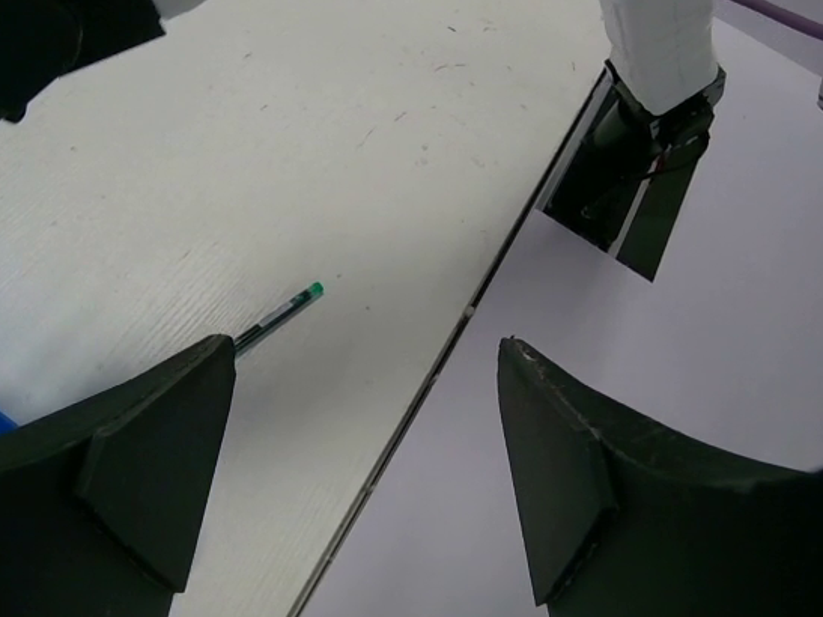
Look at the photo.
What's the sideways correction so the jaws line up with the green-tipped pen located at (283, 312)? No need to be exact.
left 7 centimetres
